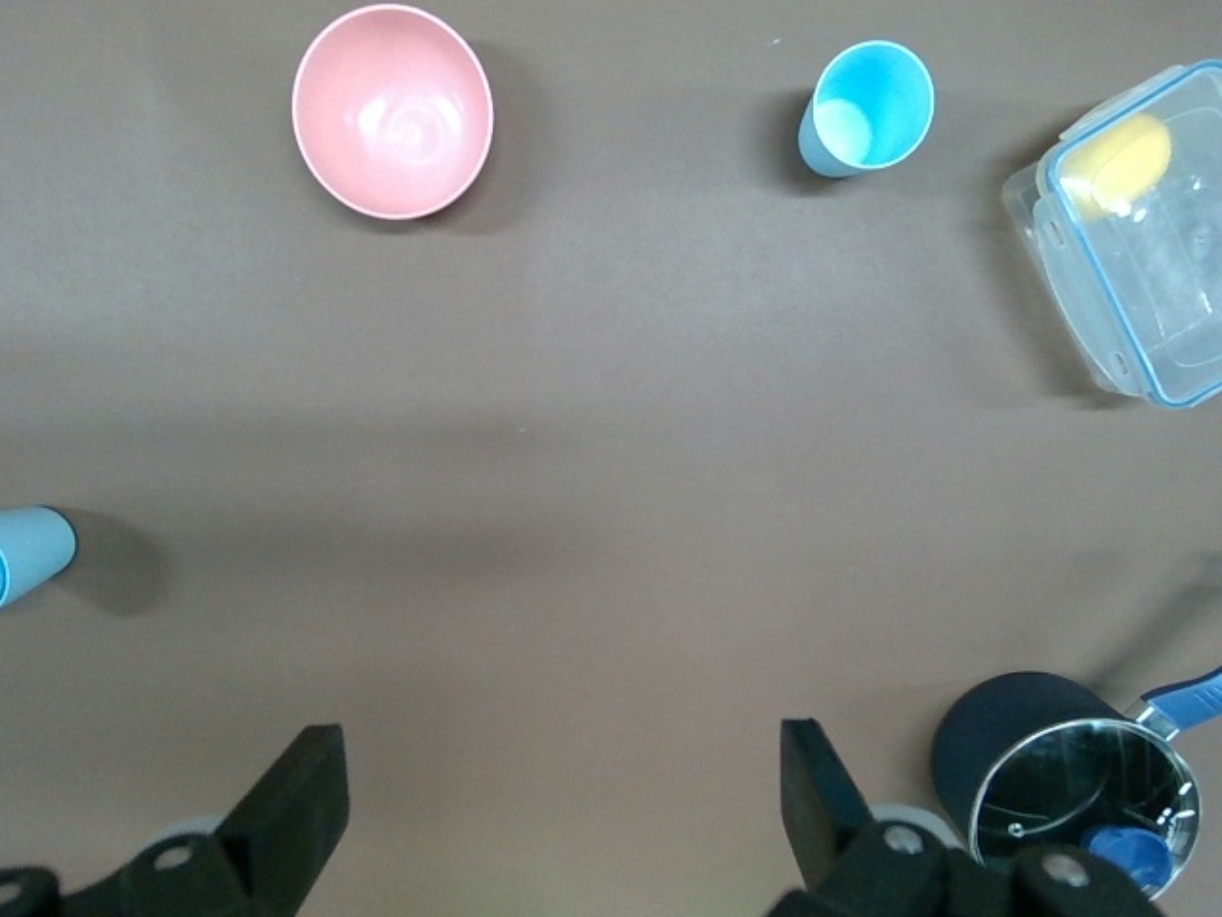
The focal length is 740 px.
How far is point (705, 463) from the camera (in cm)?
58.9
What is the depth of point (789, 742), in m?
0.143
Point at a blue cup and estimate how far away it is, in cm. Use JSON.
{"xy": [867, 115], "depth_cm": 53.2}
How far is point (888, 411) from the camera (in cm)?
58.1
